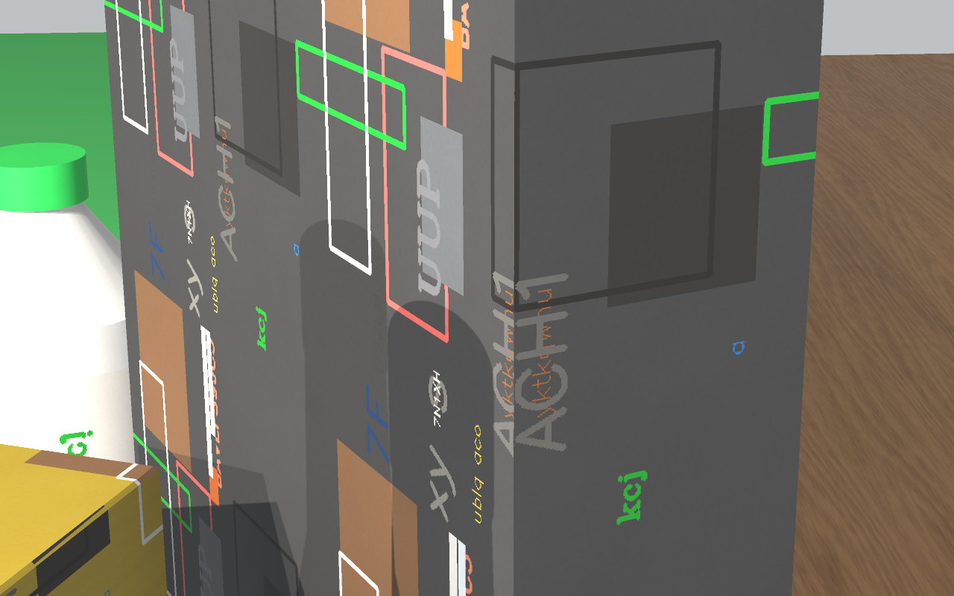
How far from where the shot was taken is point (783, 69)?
0.288 m

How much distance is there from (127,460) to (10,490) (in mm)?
212

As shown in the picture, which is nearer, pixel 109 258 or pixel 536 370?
pixel 536 370

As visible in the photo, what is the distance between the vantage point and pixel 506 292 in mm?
278

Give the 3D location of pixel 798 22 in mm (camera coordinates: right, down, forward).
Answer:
(49, -42, 287)

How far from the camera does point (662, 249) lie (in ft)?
0.941

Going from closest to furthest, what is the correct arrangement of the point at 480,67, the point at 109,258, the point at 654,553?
the point at 480,67 < the point at 654,553 < the point at 109,258

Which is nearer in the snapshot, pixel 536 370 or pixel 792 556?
pixel 536 370

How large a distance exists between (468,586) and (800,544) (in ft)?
6.349

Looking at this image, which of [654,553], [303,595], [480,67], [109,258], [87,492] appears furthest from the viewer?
[109,258]

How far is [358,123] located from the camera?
0.316 m

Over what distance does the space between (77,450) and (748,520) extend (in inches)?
11.16

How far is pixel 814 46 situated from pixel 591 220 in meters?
0.046

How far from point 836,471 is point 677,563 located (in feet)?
6.989

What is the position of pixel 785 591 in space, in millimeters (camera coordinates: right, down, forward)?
(52, 50, 319)

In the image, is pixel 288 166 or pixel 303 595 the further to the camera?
pixel 303 595

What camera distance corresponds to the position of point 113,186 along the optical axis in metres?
1.065

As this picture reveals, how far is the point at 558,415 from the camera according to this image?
0.939 ft

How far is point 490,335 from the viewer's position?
0.285 m

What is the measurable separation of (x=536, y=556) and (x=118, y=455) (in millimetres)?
285

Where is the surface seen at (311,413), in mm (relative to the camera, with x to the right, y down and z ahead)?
(-31, 22, 356)

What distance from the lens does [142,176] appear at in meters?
0.428

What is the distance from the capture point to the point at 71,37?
1494 millimetres
